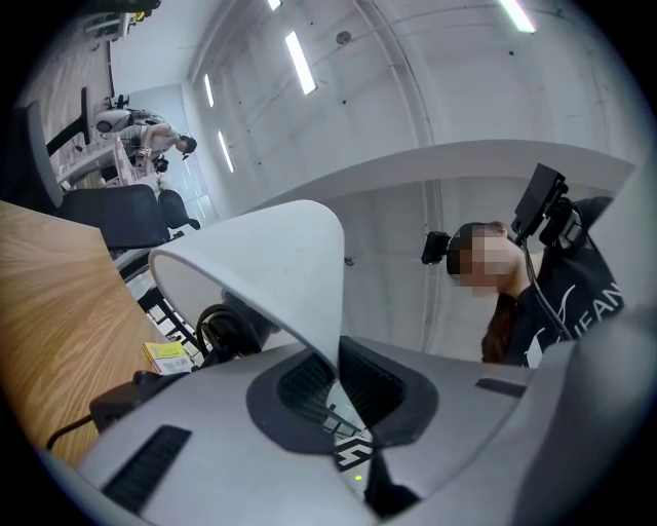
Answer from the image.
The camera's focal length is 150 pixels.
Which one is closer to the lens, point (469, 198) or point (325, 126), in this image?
point (469, 198)
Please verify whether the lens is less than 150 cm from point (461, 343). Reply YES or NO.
NO
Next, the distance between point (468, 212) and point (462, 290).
approx. 135 cm
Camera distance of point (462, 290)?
approx. 219 cm
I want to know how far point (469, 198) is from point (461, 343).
approx. 312 cm
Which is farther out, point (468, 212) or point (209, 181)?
point (209, 181)
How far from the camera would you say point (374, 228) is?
approx. 275 cm
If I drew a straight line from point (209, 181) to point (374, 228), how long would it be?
approx. 511 cm
